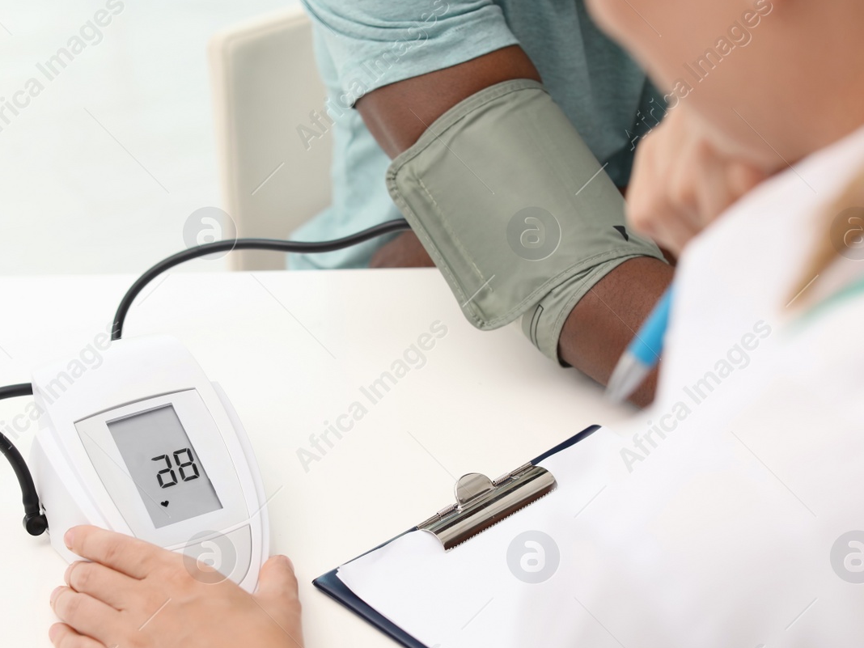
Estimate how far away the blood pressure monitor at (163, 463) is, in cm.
67.3
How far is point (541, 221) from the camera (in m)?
0.878
